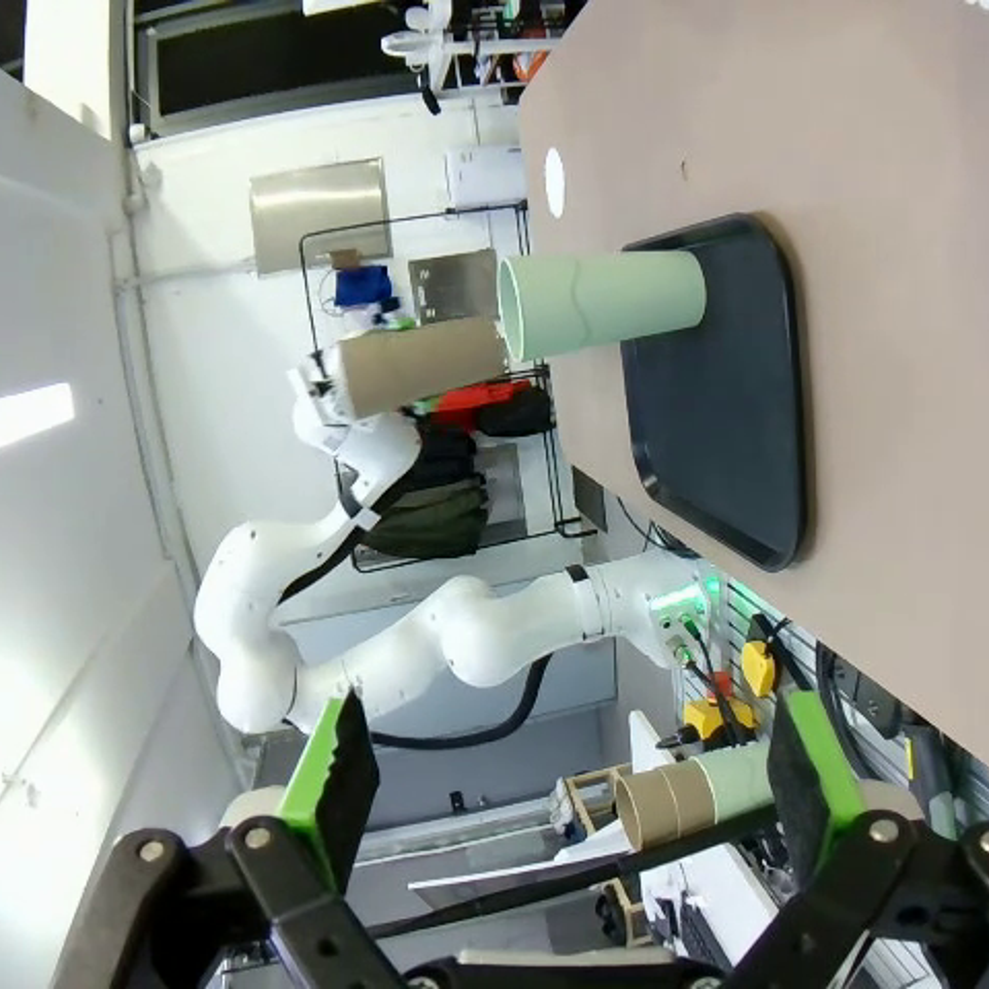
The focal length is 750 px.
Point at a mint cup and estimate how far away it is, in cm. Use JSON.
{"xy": [567, 303], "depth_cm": 54.5}
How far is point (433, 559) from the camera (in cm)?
431.4
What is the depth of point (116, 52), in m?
3.014
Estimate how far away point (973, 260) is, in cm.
29.6
